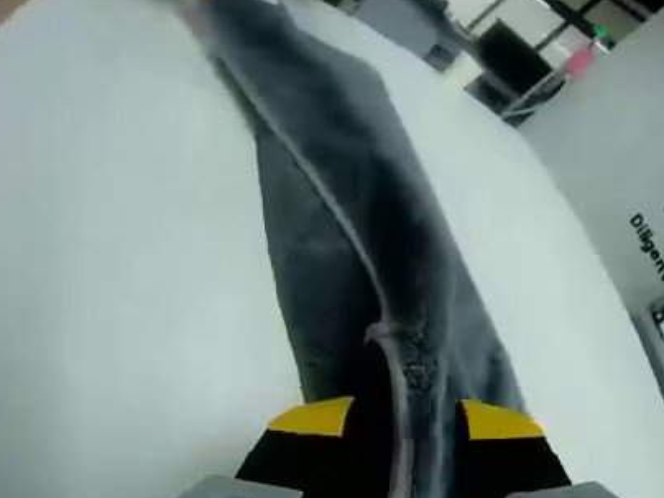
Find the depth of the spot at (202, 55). ~240 millimeters
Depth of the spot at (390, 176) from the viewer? ~263 millimeters
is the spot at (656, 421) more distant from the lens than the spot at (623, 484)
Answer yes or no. Yes
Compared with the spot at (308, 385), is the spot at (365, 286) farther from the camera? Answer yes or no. Yes
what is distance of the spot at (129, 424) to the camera ~98 millimeters
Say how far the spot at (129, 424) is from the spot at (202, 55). ~261 millimeters
